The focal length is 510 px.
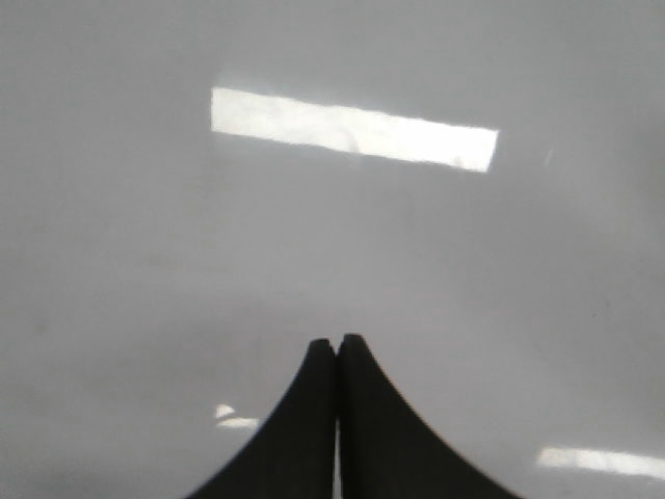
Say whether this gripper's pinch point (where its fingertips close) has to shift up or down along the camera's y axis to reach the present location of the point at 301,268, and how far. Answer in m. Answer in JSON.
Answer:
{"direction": "up", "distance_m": 0.020}

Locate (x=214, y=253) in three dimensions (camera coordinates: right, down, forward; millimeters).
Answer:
(-46, 5, 193)

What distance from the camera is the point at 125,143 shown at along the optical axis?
7.89 inches

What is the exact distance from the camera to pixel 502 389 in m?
0.19

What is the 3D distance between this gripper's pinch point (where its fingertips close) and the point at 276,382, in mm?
73

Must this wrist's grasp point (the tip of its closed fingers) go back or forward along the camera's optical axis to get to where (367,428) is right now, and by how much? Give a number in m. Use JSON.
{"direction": "back", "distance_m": 0.040}

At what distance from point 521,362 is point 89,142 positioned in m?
0.19

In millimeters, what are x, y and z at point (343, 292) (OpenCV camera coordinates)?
(3, 21, 194)

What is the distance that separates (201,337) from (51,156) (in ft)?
0.30

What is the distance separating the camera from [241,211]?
0.648 feet

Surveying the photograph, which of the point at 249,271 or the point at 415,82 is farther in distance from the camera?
the point at 415,82

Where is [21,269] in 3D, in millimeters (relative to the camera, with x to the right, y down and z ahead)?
(-114, 11, 185)

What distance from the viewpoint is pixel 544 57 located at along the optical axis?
0.733ft

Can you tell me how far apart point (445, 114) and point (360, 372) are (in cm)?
14.7

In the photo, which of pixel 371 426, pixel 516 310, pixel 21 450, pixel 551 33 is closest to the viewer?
pixel 371 426

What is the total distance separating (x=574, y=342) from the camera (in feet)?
0.65

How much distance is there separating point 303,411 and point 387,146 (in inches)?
5.71

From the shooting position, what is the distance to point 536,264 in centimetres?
20.3

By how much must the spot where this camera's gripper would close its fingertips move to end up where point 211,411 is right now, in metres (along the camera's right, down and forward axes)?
(-0.045, 0.029, 0.062)

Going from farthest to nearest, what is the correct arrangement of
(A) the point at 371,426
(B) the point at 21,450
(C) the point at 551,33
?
(C) the point at 551,33
(B) the point at 21,450
(A) the point at 371,426

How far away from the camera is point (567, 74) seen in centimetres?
22.2

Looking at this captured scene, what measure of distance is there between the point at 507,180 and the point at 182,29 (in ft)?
0.49

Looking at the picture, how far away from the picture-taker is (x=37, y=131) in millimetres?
199

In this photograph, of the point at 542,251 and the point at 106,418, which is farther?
the point at 542,251

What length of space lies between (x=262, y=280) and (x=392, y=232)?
54 millimetres

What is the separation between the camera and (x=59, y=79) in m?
0.20
